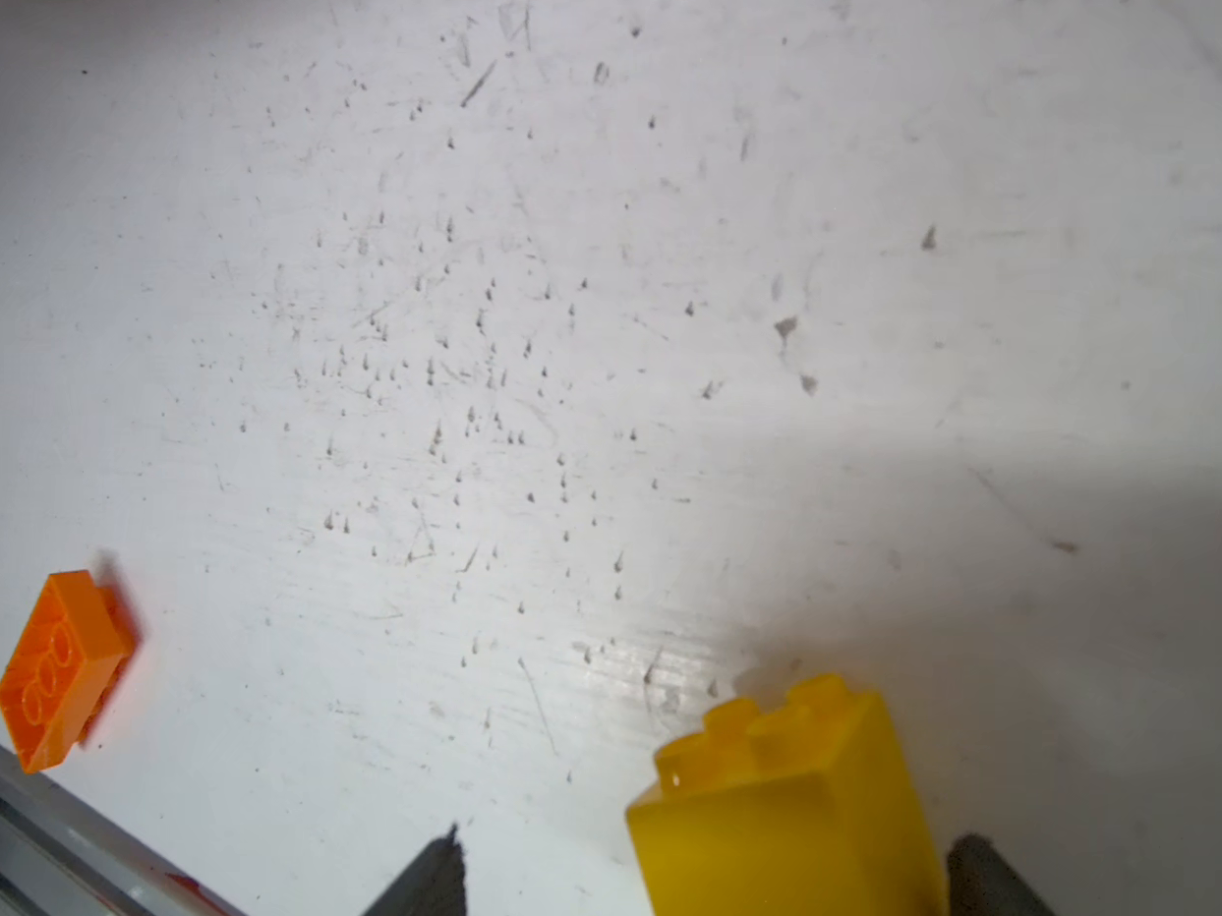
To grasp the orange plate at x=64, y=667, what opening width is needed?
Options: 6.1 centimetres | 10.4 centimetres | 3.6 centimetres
3.6 centimetres

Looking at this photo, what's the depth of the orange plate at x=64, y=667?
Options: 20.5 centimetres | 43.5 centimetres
20.5 centimetres

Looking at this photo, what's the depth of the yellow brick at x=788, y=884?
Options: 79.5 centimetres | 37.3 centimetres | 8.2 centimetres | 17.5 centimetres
8.2 centimetres

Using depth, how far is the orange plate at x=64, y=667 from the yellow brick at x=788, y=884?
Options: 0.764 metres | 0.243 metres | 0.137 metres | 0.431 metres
0.243 metres

